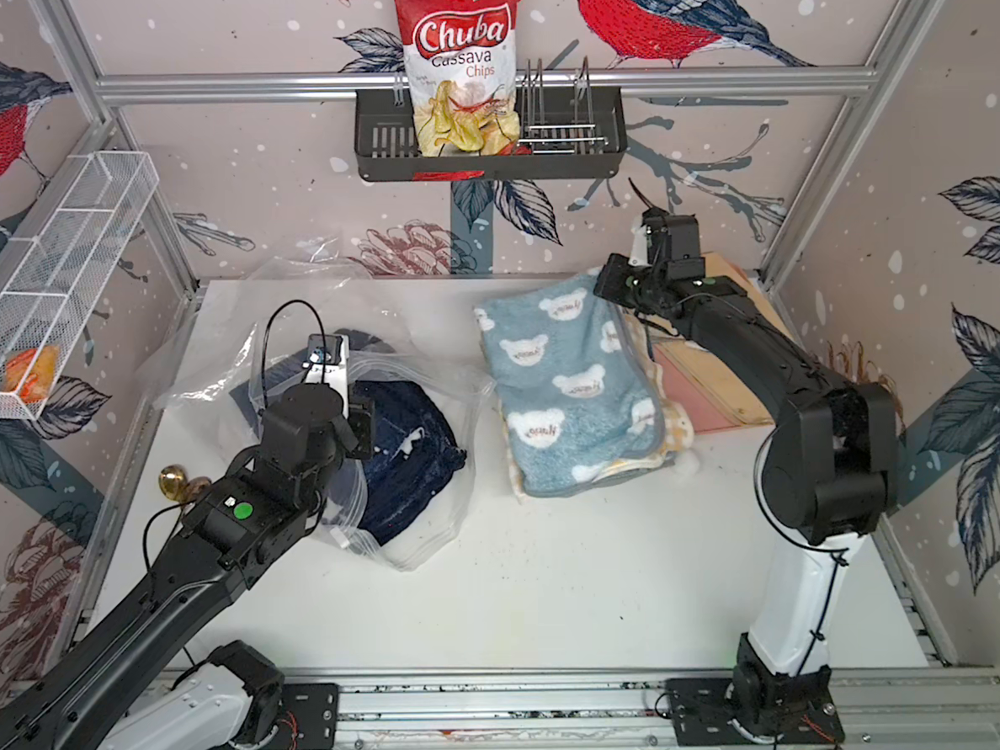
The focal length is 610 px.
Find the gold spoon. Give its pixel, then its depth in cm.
(168, 478), 94.2 cm
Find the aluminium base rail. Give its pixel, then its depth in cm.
(844, 715), 75.1 cm
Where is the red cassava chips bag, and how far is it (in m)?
(457, 34), 0.831 m
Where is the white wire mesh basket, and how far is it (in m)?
(15, 346), 0.732 m
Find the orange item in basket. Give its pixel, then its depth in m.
(31, 375), 0.673 m
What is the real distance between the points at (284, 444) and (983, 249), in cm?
88.4
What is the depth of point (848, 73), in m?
0.935
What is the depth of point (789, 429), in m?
0.528
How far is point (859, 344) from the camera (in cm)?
101.9
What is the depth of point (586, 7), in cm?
90.4
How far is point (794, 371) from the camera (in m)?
0.576
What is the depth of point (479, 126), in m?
0.891
